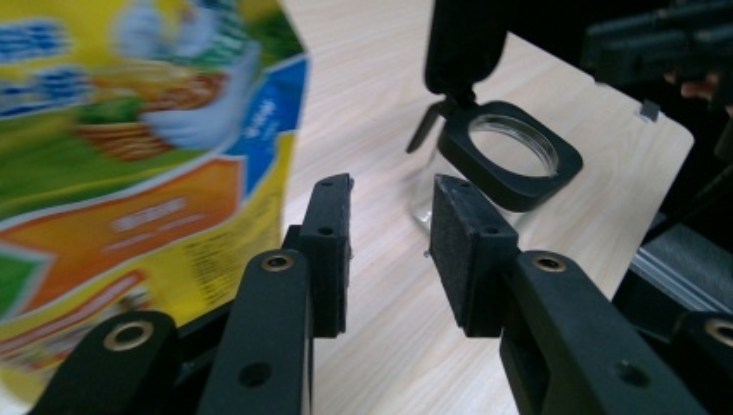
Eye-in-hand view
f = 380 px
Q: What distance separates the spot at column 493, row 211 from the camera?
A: Maybe 0.089 metres.
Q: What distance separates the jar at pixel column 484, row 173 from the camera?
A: Maybe 0.209 metres.
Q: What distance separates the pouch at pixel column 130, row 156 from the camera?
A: Maybe 0.097 metres.
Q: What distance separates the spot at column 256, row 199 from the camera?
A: Maybe 0.143 metres.
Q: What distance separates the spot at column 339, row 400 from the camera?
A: Maybe 0.195 metres.
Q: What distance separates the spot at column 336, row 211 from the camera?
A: Maybe 0.090 metres.
